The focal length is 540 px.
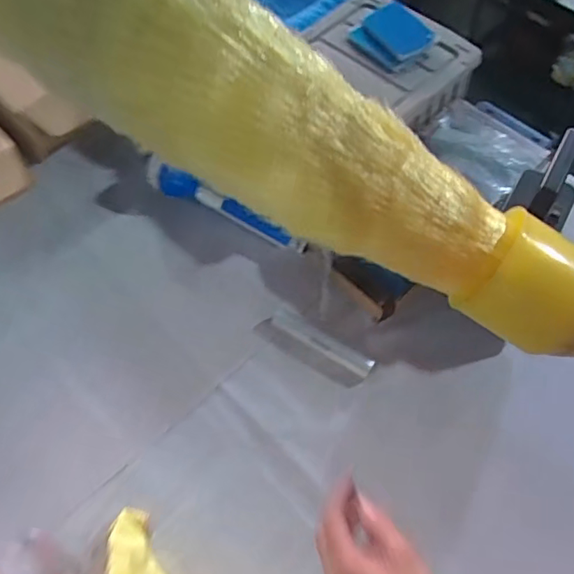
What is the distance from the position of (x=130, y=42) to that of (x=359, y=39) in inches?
21.42

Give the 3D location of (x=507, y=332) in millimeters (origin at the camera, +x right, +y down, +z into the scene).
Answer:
(125, 26, 295)

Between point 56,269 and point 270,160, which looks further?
point 56,269

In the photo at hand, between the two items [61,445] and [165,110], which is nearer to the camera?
[165,110]

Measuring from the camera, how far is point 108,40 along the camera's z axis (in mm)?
267

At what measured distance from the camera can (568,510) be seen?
0.542 metres

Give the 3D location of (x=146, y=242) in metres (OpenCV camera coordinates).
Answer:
(-0.184, -0.058, 0.740)

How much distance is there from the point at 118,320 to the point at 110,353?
45 millimetres

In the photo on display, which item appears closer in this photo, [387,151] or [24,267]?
[387,151]

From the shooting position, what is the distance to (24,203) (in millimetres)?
743

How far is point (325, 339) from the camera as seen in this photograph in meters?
0.630

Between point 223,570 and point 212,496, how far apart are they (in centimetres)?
7.1

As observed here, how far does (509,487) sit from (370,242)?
0.404 meters

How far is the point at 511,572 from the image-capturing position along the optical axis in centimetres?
51.5

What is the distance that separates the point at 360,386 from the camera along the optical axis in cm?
61.7

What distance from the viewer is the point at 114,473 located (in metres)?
0.591

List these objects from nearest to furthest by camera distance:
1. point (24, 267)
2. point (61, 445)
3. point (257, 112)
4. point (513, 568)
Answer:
1. point (257, 112)
2. point (513, 568)
3. point (61, 445)
4. point (24, 267)

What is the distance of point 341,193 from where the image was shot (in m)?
0.278

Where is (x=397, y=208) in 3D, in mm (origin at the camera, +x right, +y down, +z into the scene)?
(58, -40, 278)

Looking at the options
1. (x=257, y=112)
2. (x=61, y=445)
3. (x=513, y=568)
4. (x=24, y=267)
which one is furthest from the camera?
(x=24, y=267)

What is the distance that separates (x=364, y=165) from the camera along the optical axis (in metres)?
0.275

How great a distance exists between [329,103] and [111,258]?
0.518 meters

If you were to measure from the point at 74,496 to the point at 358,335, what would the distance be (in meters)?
0.364
